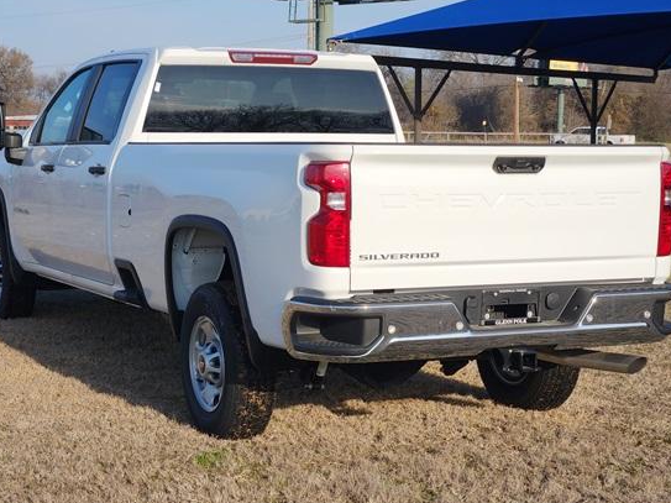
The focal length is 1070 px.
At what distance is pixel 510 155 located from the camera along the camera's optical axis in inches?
195

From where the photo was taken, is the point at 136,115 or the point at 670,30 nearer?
the point at 136,115

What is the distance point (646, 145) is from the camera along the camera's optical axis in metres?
5.33

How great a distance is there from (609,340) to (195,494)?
214 centimetres

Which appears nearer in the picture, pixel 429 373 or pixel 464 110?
pixel 429 373

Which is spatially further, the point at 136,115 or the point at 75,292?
the point at 75,292

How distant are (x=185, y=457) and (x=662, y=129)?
6861 centimetres

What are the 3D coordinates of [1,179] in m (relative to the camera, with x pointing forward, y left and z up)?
(8.58, 2.69, 0.58)

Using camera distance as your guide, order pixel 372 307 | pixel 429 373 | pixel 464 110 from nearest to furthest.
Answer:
pixel 372 307
pixel 429 373
pixel 464 110

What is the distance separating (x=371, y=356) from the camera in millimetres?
4719

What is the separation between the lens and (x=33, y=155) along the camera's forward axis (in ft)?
26.0

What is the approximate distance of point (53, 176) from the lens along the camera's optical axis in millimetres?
7467

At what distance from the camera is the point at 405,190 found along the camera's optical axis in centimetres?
475

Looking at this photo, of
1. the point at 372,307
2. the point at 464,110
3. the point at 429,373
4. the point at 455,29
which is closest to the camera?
the point at 372,307

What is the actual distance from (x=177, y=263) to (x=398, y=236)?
1.70 metres

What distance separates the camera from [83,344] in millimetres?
7886

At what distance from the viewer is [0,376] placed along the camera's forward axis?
22.3ft

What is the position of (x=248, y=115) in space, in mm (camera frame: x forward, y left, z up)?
(6933, 563, 884)

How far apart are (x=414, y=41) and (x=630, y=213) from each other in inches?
521

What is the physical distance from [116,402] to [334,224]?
2206 millimetres

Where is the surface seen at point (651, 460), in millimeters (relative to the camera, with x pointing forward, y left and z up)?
(5316, -1571, -1037)

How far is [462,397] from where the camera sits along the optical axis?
657cm

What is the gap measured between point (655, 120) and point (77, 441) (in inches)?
2684
